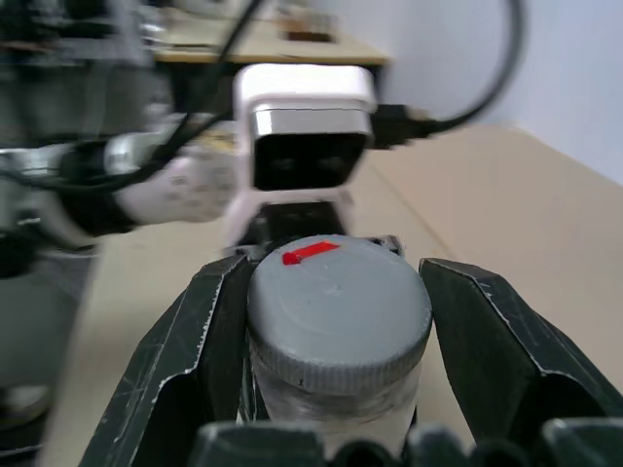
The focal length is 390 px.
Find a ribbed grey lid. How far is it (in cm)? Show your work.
Position in the image: (341, 318)
Endpoints: (248, 315), (430, 315)
Size in pixels = 430 - 248 = 182 px
True size ≈ 4.3 cm
Depth = focal length × true size / size in pixels = 390 × 4.3 / 182 = 9.2 cm
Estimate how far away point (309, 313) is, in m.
0.089
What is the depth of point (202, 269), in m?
0.086
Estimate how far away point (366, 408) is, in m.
0.087
